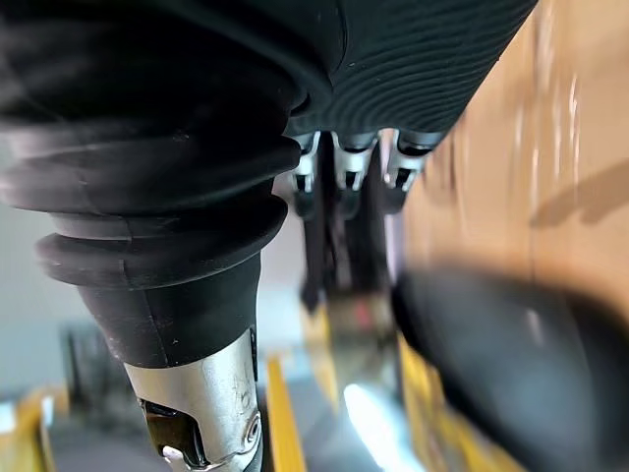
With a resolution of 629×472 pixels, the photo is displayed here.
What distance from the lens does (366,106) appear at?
3.28 inches

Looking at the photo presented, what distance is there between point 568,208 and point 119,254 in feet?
0.872

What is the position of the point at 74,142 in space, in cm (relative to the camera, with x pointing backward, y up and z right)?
(-4.8, 1.7, -3.8)

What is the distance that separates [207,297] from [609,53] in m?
0.254

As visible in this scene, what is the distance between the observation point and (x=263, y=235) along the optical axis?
6.7cm

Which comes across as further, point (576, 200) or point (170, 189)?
point (576, 200)

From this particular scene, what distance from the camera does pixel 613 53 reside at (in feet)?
0.537

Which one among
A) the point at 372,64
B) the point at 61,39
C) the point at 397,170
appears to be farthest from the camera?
the point at 397,170

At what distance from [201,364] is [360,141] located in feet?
0.356

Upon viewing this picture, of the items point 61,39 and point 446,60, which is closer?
point 61,39

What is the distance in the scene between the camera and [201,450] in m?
0.088

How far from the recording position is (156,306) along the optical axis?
6.5 cm

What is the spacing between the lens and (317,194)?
0.567 feet

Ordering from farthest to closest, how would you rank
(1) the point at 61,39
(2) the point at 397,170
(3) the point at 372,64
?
(2) the point at 397,170 > (3) the point at 372,64 > (1) the point at 61,39

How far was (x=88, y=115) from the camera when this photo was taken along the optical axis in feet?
0.144

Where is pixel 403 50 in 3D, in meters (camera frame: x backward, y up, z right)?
(-0.064, 0.043, 0.021)

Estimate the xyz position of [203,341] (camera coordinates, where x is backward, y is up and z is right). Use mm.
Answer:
(-74, -23, -26)

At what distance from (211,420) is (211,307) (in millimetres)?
38

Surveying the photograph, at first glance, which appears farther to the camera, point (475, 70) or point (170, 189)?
point (475, 70)

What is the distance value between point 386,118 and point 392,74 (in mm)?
18

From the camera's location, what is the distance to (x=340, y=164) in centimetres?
15.7

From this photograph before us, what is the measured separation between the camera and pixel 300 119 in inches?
3.52
